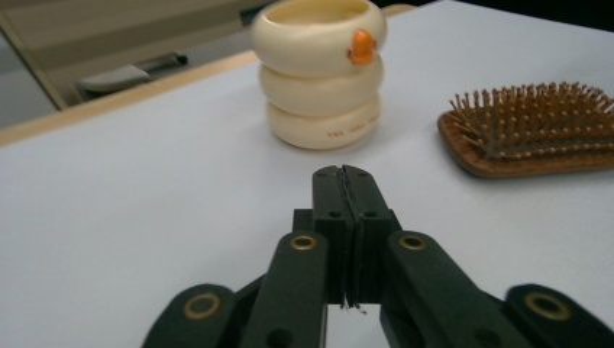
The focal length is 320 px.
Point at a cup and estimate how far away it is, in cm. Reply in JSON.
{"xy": [319, 71], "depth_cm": 21.5}
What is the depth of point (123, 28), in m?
1.177
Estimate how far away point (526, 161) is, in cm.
21.2
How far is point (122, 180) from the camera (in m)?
0.261
